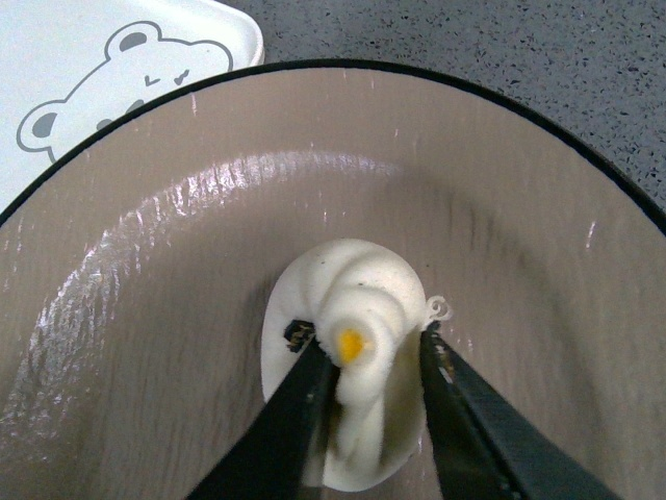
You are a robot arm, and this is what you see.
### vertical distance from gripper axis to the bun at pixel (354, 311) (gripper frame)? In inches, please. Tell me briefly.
Shift 0.7 inches up to line up.

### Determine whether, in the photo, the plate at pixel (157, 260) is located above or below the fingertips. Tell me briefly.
In the photo, the plate at pixel (157, 260) is above the fingertips.

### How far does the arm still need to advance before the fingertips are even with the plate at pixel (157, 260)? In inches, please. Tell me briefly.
That'd be 1.9 inches.

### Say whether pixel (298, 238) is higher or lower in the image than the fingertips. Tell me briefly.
Pixel (298, 238) is higher in the image.

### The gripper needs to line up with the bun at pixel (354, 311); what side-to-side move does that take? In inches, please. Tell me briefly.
0.2 inches to the left, roughly.

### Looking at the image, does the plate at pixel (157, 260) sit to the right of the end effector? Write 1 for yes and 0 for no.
0

